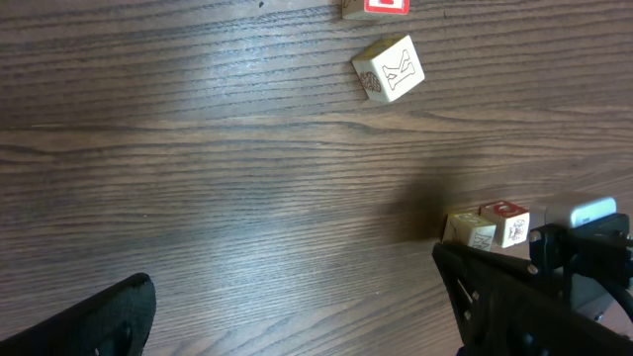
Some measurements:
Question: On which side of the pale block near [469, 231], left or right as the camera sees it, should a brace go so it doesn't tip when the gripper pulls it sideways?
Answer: left

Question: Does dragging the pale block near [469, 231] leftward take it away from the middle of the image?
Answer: no

